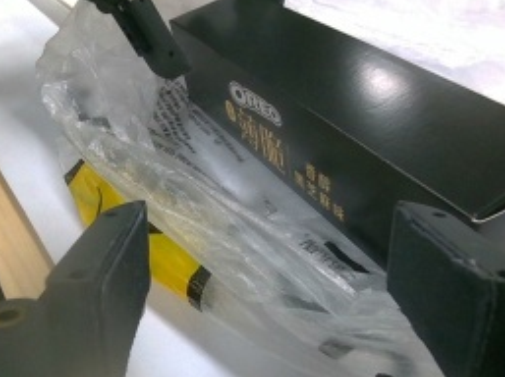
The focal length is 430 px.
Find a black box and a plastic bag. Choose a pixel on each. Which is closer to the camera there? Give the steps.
Black box: at (374, 134), depth ≈ 14.2 cm
Plastic bag: at (482, 26), depth ≈ 27.7 cm
Compare the depths: 14.2 < 27.7
Closer to the camera: black box
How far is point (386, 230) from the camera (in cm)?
14.5
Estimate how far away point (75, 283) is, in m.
0.068
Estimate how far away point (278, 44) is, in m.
0.191
